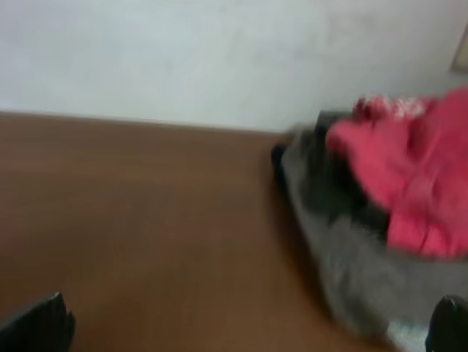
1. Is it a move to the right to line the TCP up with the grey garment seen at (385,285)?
Yep
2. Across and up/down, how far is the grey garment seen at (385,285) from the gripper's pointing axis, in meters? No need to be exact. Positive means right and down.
0.11, 0.14
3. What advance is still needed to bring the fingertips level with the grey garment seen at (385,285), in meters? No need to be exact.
0.18
